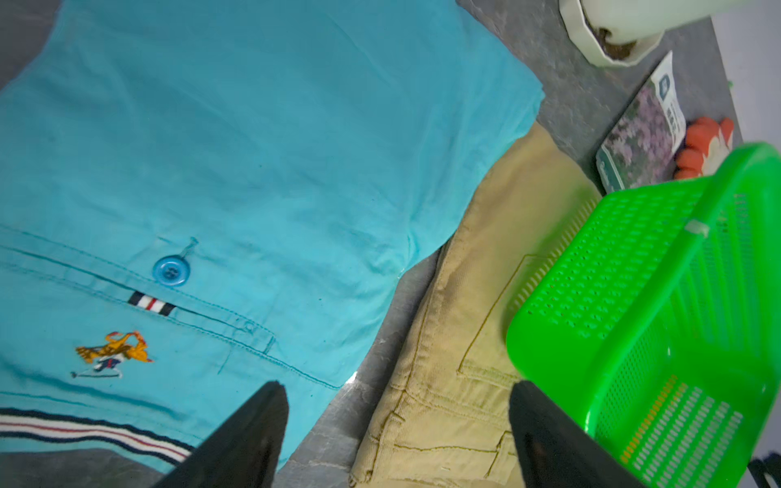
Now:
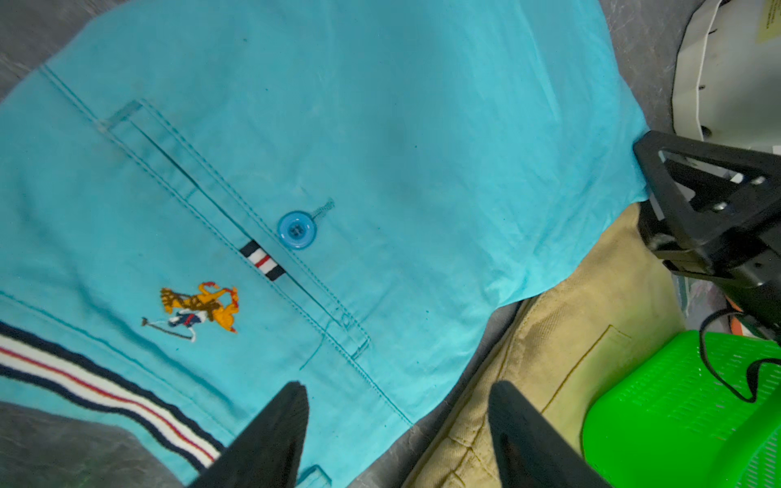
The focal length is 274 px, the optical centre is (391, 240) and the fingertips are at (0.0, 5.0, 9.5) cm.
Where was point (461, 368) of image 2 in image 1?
[372, 333]
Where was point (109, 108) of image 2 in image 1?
out of view
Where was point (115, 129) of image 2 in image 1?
out of view
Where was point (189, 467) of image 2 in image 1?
[162, 462]
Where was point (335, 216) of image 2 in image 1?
[202, 250]
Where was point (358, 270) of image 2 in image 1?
[243, 284]
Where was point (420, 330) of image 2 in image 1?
[318, 315]
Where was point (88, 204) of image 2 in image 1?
out of view
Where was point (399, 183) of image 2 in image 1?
[254, 203]
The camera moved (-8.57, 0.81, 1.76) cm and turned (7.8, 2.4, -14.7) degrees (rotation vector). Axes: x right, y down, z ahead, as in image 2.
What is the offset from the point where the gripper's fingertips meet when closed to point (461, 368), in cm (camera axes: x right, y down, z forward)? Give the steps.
In image 1: (372, 333)
Lens distortion: small
Without the rotation = (372, 333) rotated by (-7.8, -2.4, 14.7) degrees = (330, 367)
Parallax in x = 330 − 461 = -131 px
Pixels from centre = 330 − 391 = -61 px
Depth = (focal length × move right − pixels from centre × move ahead) ÷ parallax = (274 × (-8.57) − (-61) × 1.76) ÷ (-131) = (-2348.18 − (-107.36)) ÷ (-131) = -2240.82 ÷ (-131) = 17.1 cm
Right of the camera ≈ 4.3 cm
Down from the camera ≈ 7.5 cm
Offset = (right, down, depth) − fingertips = (4.3, 7.5, 17.1) − (0.0, 5.0, 9.5) = (4.3, 2.5, 7.6) cm
Between the fingers? no
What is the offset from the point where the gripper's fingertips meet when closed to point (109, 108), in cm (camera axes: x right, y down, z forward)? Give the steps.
In image 1: out of view, so can't triangulate
Estimated depth ≈ 9.2 cm
Right of the camera ≈ -9.5 cm
Down from the camera ≈ -4.2 cm
Offset = (right, down, depth) − fingertips = (-9.5, -4.2, 9.2) − (0.0, 5.0, 9.5) = (-9.5, -9.2, -0.3) cm
Between the fingers? no
